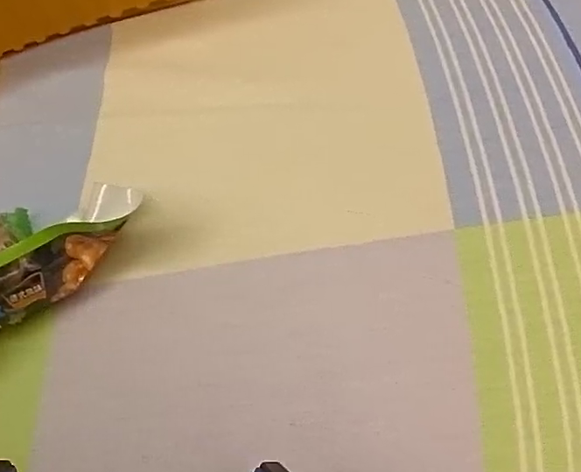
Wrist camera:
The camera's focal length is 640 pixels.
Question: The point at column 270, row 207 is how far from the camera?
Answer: Estimated at 24.4 centimeters.

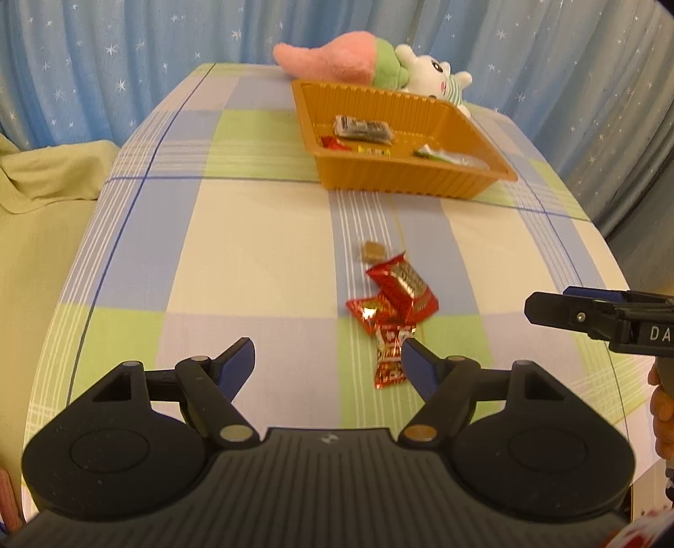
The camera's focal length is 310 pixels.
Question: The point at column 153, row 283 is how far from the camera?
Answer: Estimated at 25.2 centimeters.

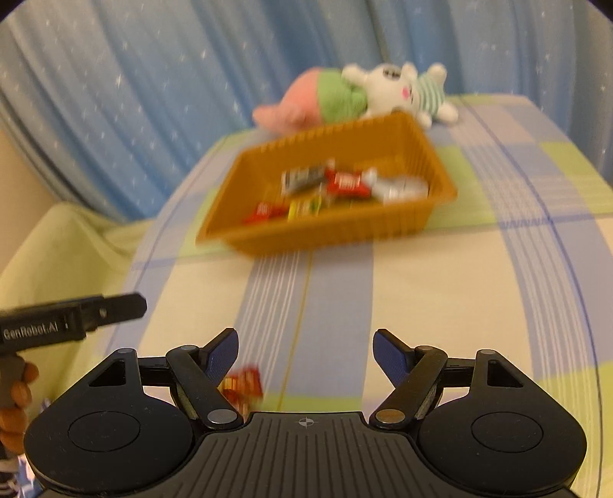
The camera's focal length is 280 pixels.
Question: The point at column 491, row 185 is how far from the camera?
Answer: Estimated at 30.1 centimeters.

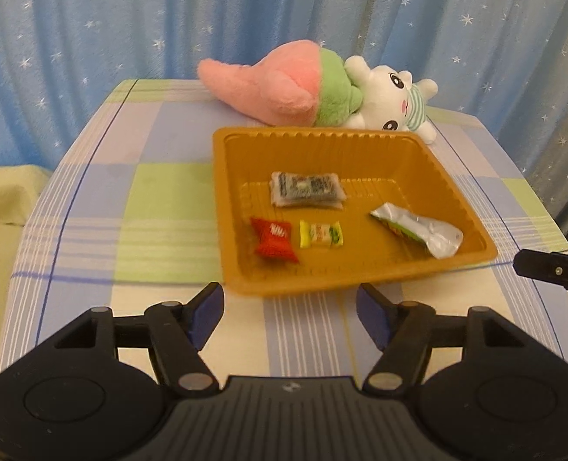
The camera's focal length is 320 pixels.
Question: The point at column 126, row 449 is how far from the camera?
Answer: Estimated at 4.1 centimeters.

